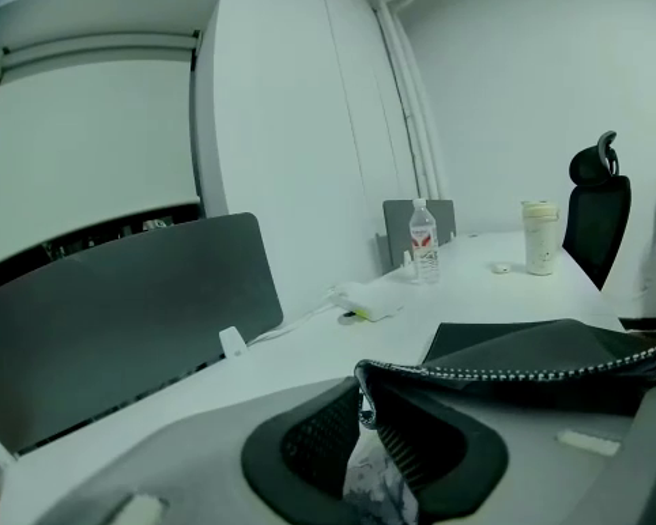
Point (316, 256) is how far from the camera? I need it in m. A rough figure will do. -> ~0.61m.
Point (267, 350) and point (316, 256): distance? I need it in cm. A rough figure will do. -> ~32cm.
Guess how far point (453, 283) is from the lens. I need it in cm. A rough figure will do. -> ~46cm.
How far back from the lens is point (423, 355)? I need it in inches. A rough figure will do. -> ~9in.
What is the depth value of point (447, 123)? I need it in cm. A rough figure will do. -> ~109cm.
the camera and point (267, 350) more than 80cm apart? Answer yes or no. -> No.
